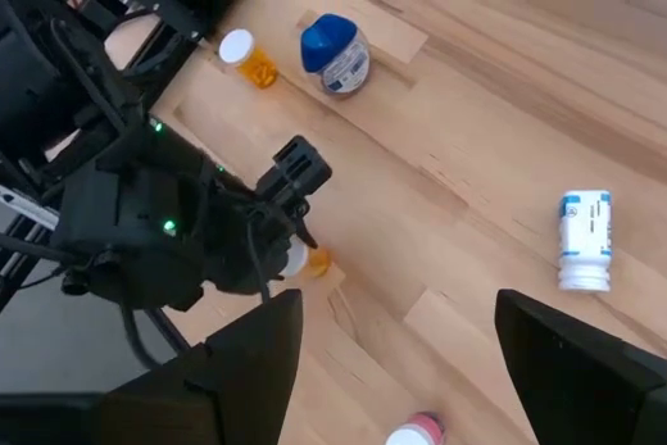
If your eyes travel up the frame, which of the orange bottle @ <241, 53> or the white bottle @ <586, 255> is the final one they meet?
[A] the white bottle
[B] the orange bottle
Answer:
B
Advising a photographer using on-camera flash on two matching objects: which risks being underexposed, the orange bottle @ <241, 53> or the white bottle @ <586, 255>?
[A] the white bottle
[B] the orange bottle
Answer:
B
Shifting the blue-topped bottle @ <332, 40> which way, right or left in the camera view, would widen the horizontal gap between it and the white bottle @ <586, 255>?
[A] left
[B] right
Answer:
A
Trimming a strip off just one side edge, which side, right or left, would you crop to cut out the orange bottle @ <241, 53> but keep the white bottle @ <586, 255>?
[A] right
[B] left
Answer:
B
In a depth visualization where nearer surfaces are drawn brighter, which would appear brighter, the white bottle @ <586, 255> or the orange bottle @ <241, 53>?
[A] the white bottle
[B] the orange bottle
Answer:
A
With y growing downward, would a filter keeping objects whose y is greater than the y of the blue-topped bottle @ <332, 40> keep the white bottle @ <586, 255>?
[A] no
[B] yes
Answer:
B
